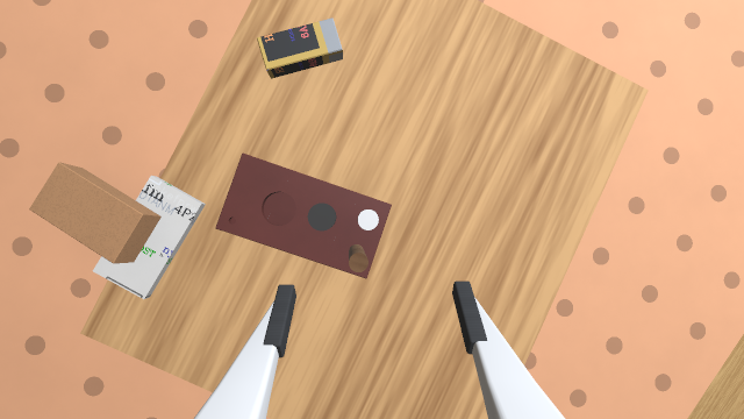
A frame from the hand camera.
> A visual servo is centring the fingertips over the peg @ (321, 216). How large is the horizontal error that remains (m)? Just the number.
0.042
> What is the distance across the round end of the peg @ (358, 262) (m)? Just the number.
0.012
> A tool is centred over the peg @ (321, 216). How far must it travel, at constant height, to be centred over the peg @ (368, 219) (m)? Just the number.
0.037
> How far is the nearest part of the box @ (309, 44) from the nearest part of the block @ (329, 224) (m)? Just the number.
0.071
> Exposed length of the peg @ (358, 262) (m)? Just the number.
0.069
